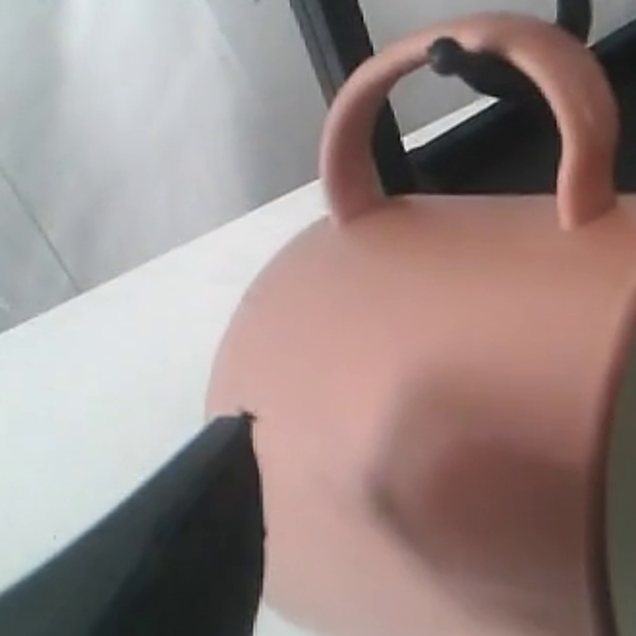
Estimate how far from the lens the rack hook at (451, 55) is.
(A) 5 inches (B) 10 inches (C) 3 inches (D) 1 inch
-> (A)
What translation, sideways and vertical only, points the jaws at the rack hook at (451, 55)?
(A) 0 inches left and 2 inches down (B) 0 inches left and 2 inches up
-> (B)
